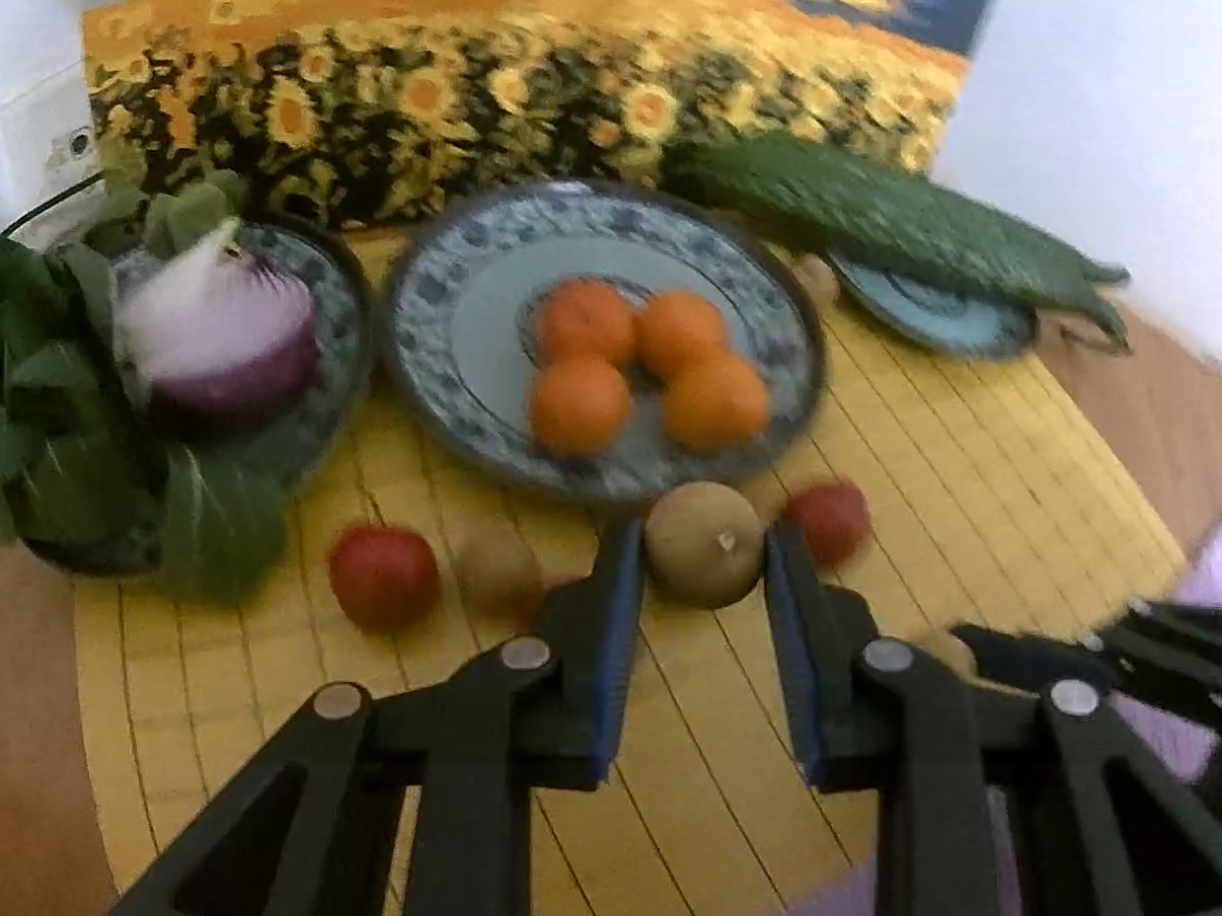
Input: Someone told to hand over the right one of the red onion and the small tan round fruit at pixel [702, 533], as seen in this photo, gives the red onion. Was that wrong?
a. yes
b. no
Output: a.
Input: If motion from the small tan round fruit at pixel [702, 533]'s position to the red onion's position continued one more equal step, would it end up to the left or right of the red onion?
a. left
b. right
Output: a.
